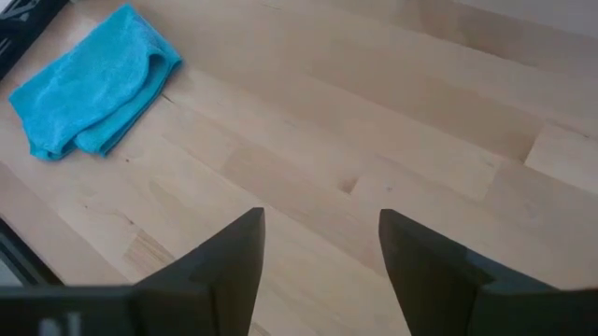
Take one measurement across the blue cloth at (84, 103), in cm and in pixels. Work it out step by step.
Physical size ≈ 22.8 cm
Edges: (30, 146), (164, 40)
Size in pixels = √((164 − 30)² + (146 − 40)²) = 171 px
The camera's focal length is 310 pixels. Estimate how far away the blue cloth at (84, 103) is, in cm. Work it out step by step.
Distance = focal length × physical size / size in pixels = 310 × 22.8 / 171 = 41.3 cm
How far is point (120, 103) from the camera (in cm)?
38.0
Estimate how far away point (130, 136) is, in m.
0.370
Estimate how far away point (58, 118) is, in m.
0.398
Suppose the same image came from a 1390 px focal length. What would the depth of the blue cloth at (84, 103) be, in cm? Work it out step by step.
Distance = focal length × physical size / size in pixels = 1390 × 22.8 / 171 = 185.3 cm
